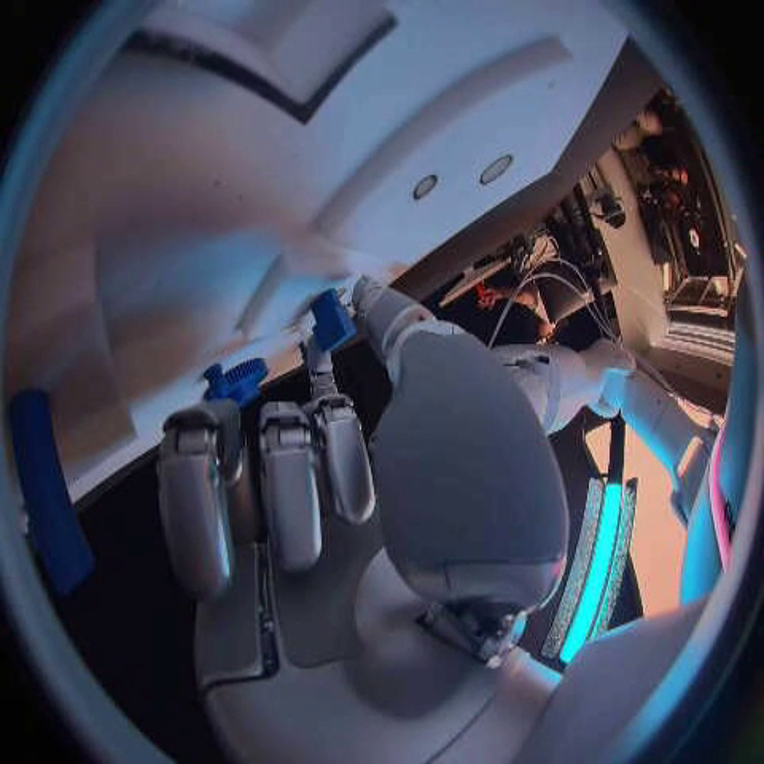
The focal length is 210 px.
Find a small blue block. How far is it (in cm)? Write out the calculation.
Location: (335, 327)
Edge pixels: (314, 329), (346, 310)
Size in pixels = √((346 − 314)² + (329 − 310)²) = 37 px
Actual size ≈ 2.2 cm
Depth = focal length × actual size / size in pixels = 210 × 2.2 / 37 = 12.5 cm
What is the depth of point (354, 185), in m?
0.063
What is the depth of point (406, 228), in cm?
10.6
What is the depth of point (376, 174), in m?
0.060
